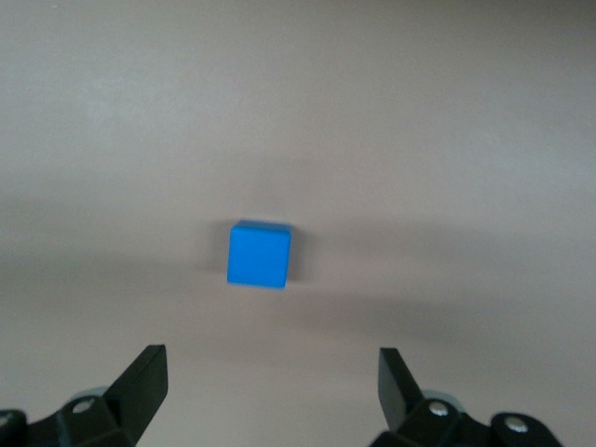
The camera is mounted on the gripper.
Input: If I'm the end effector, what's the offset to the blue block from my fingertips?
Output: 0.022m to the left, 0.018m up and 0.144m forward in the hand's frame.
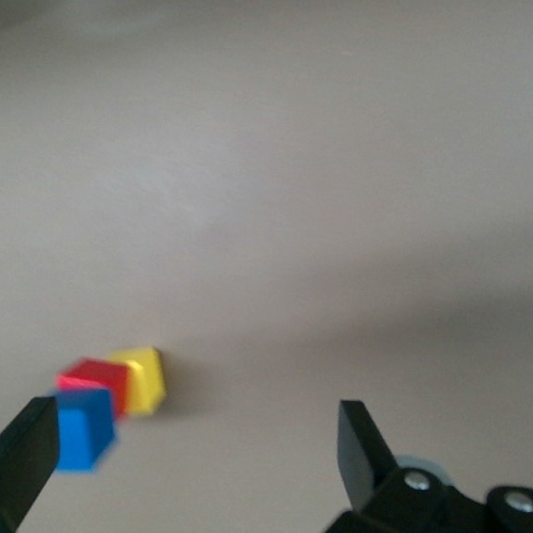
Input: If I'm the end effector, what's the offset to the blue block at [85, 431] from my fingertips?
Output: 0.101m to the left, 0.108m down and 0.186m forward in the hand's frame.
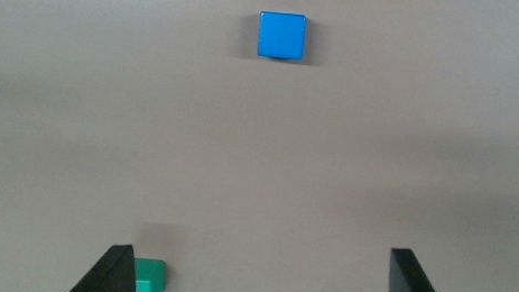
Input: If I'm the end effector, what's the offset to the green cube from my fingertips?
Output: 0.167m to the left, 0.212m down and 0.348m forward in the hand's frame.
